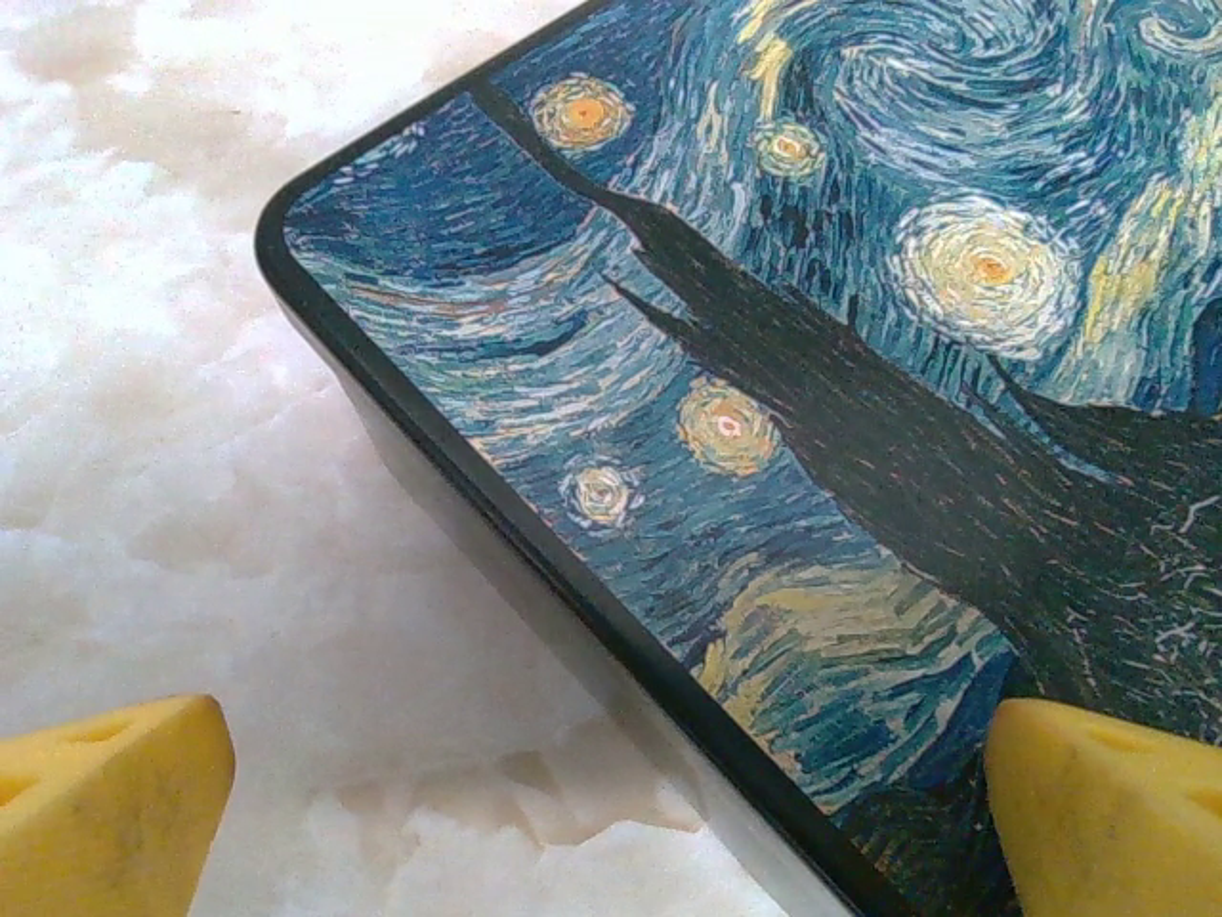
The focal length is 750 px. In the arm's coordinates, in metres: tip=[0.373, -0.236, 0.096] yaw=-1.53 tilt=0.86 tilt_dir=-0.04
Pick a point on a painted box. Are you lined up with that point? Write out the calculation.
Painted box: at (860, 384)
Spot straight below the gripper: (568, 758)
Offset right in the image ≈ 0.037 m
Offset up in the image ≈ 0.051 m
Image right, in the arm's axes = (cos(yaw), sin(yaw)) = (cos(-1.53), sin(-1.53)) = (0.041, -0.999)
Image up, in the arm's axes = (-sin(yaw), cos(yaw)) = (0.999, 0.041)
Move = offset right × image right + offset up × image up = 0.037 × (0.041, -0.999) + 0.051 × (0.999, 0.041) = (0.052, -0.035) m
Target = tip + move = (0.373, -0.236) + (0.052, -0.035) = (0.425, -0.271) m
Length of the move = √(0.052² + (-0.035)²) = 0.063 m
Lined up (within 0.02 m)? 0.063 ≥ 0.02, so no
